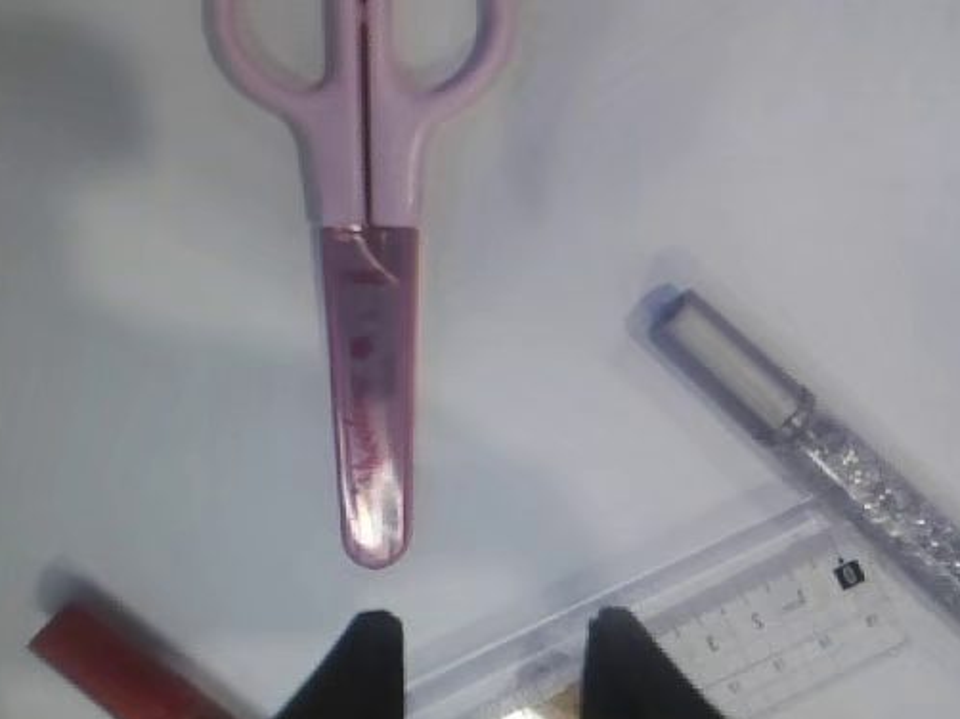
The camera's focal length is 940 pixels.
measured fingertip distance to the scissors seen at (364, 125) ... 10.7 cm.
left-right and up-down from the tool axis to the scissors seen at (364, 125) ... Left 2.4 cm and up 6.2 cm.
